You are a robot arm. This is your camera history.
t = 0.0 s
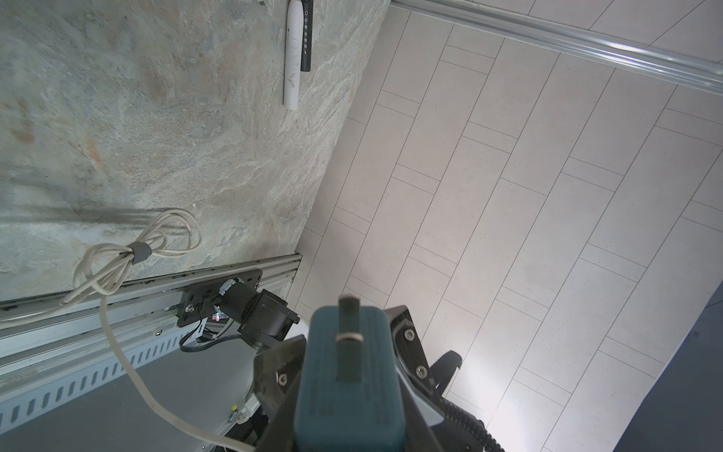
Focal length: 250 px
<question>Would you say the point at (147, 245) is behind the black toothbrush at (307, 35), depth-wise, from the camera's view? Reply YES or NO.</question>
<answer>NO.</answer>
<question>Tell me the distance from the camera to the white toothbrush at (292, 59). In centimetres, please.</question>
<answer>Approximately 38.5 centimetres.</answer>
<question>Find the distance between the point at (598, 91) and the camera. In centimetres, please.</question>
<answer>Approximately 57.6 centimetres.</answer>
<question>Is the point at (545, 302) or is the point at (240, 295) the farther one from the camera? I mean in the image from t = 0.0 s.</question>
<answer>The point at (545, 302).</answer>
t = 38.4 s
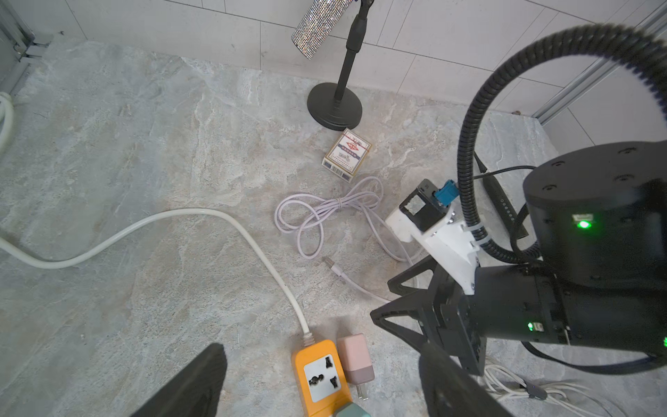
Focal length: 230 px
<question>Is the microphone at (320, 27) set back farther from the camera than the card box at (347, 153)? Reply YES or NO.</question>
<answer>NO.</answer>
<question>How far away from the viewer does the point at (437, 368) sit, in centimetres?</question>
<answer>Approximately 7.7 centimetres.</answer>
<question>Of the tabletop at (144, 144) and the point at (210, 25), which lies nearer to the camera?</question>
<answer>The tabletop at (144, 144).</answer>
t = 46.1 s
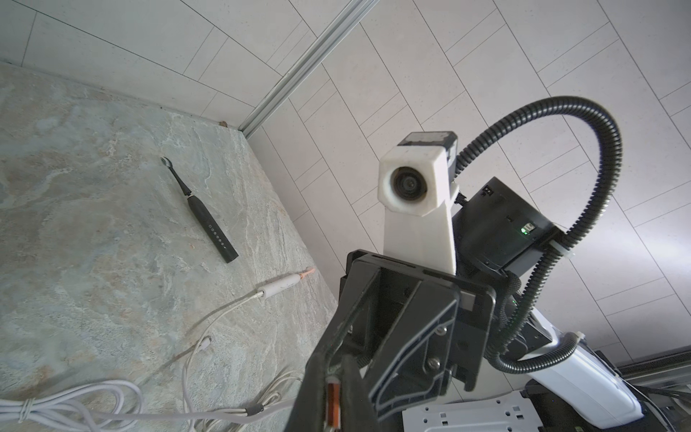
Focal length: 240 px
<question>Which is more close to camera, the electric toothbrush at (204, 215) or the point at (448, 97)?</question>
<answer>The electric toothbrush at (204, 215).</answer>
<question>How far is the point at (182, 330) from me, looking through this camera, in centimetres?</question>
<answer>Approximately 33.8 centimetres.</answer>
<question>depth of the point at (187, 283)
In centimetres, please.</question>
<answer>Approximately 37.6 centimetres.</answer>
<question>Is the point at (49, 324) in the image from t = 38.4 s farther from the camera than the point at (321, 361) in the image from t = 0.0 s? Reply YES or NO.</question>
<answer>YES.</answer>
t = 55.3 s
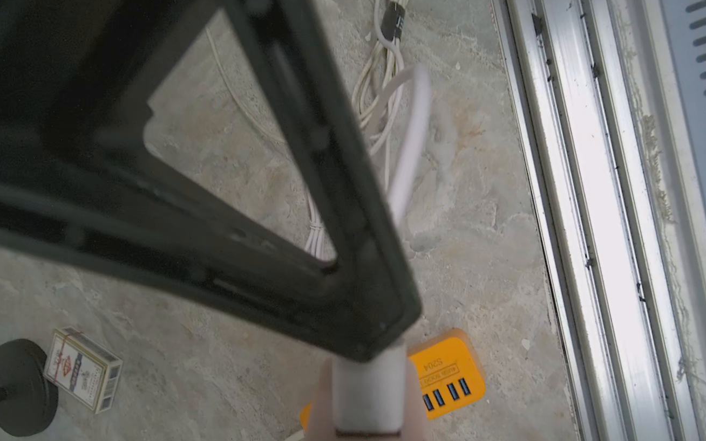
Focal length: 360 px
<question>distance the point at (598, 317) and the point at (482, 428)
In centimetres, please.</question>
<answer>Approximately 12.3 centimetres.</answer>
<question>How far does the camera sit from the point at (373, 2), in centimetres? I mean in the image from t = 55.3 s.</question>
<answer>Approximately 33.1 centimetres.</answer>
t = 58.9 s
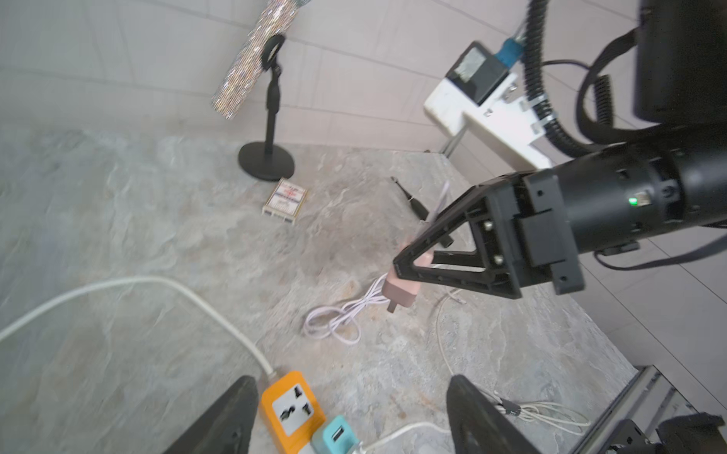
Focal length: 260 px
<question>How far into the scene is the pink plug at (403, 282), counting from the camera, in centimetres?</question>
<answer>Approximately 20.1 centimetres.</answer>
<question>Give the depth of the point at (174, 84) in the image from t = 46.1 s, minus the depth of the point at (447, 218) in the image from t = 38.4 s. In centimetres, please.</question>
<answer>31.9 centimetres.</answer>
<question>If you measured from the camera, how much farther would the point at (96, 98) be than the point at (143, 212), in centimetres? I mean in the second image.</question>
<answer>Approximately 5.2 centimetres.</answer>
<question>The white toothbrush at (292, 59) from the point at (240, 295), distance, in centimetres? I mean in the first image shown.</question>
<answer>Approximately 37.7 centimetres.</answer>
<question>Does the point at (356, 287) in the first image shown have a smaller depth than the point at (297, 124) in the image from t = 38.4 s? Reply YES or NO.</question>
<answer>NO.</answer>
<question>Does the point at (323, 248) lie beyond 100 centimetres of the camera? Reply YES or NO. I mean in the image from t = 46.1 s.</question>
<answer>NO.</answer>
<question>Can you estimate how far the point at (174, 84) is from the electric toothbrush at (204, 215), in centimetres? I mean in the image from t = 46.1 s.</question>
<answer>Approximately 28.3 centimetres.</answer>
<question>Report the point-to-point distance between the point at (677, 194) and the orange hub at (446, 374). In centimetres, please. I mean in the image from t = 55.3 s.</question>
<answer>Approximately 20.6 centimetres.</answer>
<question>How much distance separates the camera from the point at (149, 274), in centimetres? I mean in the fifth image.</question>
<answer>Approximately 31.2 centimetres.</answer>
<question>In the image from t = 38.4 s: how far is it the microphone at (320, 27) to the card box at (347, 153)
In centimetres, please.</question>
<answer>Approximately 17.0 centimetres.</answer>
